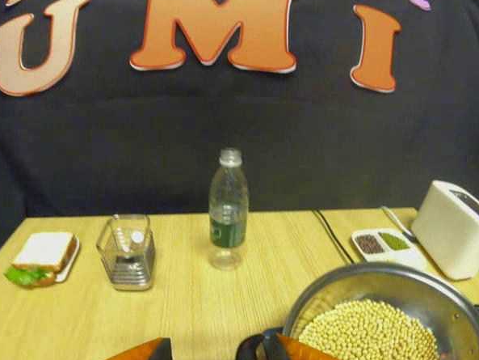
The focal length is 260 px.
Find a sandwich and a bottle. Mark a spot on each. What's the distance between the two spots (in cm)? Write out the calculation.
Sandwich: at (47, 252), depth ≈ 40.4 cm
Bottle: at (230, 192), depth ≈ 37.8 cm
Difference in the image plane ≈ 36.6 cm
Depth difference = 40.4 − 37.8 = 2.6 cm
Straight-line distance = √(difference in the image plane² + depth difference²) = √(36.6² + 2.6²) = 36.7 cm
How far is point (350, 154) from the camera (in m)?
0.624
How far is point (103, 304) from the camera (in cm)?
37.1
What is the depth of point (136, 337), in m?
0.322
